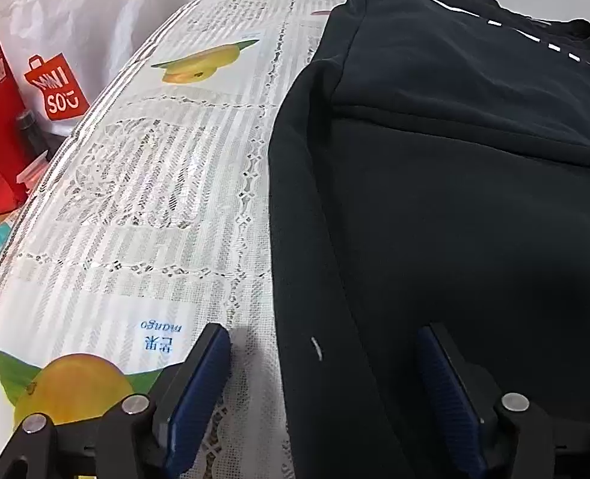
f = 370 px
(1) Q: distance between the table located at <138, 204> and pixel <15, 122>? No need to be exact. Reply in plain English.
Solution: The distance is about 40 cm.
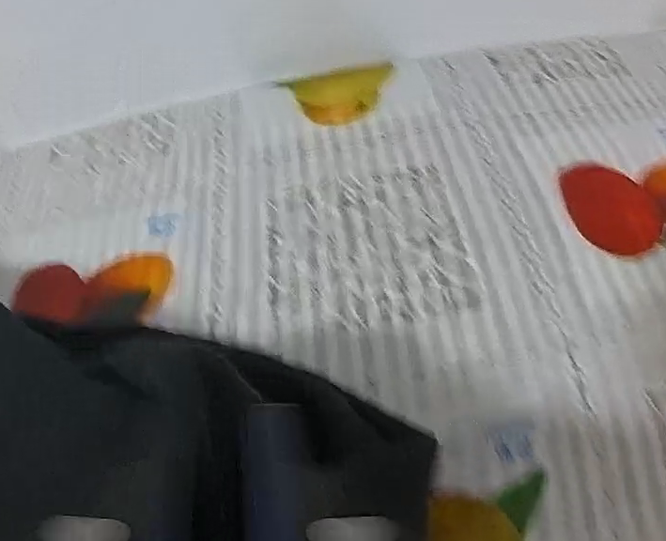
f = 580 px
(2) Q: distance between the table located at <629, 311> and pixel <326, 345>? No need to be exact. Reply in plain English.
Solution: The distance is about 11 cm.
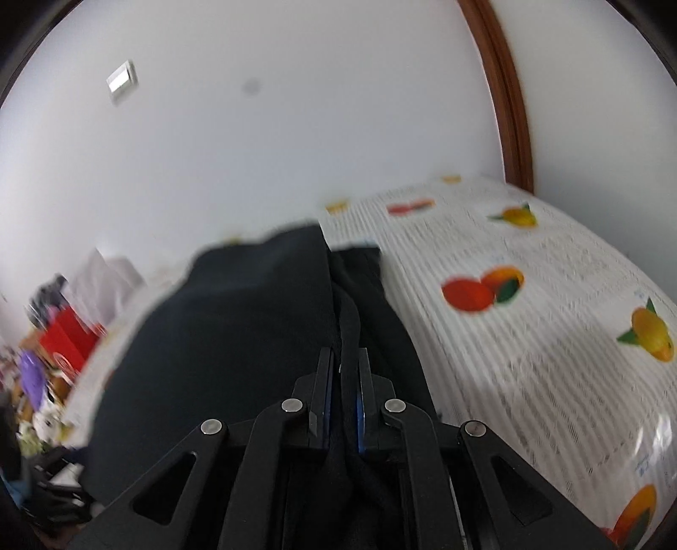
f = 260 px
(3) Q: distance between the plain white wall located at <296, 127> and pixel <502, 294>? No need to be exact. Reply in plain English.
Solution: The distance is about 47 cm.
